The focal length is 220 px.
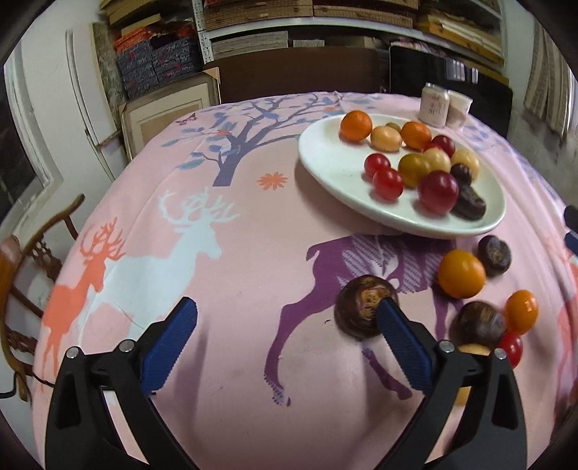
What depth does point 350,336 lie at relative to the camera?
12.9cm

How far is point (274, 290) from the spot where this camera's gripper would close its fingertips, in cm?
2.8

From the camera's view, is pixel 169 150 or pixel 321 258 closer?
pixel 321 258

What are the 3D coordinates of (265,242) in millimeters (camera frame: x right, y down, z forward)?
(-17, 3, 187)

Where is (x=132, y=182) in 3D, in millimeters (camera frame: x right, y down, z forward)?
(-236, -86, 276)

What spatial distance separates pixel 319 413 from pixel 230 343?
7.3 centimetres

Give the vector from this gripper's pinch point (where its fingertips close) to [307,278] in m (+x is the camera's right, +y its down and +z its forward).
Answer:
(0.017, -0.005, 0.031)

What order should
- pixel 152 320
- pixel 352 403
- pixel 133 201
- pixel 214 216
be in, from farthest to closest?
pixel 133 201, pixel 214 216, pixel 152 320, pixel 352 403

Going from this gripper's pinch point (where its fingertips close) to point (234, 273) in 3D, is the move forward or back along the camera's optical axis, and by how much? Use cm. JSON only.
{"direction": "forward", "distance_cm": 3.8}

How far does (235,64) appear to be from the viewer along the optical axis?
838mm

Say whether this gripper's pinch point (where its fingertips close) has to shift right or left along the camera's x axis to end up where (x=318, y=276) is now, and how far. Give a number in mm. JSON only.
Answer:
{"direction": "right", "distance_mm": 25}

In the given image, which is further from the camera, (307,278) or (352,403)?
(307,278)

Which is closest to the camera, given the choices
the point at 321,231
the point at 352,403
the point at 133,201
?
the point at 352,403

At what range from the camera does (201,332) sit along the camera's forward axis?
13.7 centimetres

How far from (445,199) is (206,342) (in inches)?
8.69

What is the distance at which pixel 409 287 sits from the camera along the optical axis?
14.5 centimetres

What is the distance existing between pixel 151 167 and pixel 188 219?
6.96 inches

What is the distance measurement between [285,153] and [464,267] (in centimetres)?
24.5

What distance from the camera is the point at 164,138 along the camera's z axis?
0.398 metres

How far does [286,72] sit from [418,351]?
1181 millimetres

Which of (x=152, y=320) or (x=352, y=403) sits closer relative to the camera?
(x=352, y=403)

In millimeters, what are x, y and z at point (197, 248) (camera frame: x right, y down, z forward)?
(-78, 9, 187)

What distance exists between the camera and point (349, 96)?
46.6 cm

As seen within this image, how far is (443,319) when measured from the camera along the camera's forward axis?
0.124 m

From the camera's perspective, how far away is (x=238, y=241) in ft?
0.624

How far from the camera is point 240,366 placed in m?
0.121

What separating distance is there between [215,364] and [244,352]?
0.021 m
